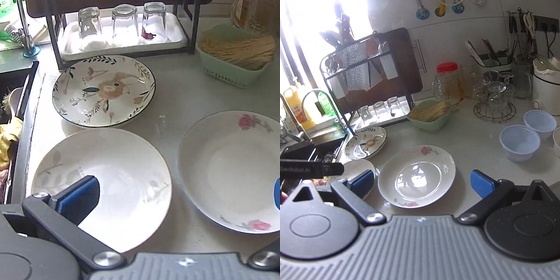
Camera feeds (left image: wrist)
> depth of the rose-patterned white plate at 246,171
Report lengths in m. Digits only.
0.374
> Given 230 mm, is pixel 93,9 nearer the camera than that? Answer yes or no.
no
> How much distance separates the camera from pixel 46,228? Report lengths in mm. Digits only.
79
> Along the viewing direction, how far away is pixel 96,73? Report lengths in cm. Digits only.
51.5
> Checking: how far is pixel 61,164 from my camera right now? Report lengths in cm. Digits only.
38.1
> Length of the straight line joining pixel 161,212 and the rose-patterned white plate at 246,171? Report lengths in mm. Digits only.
147
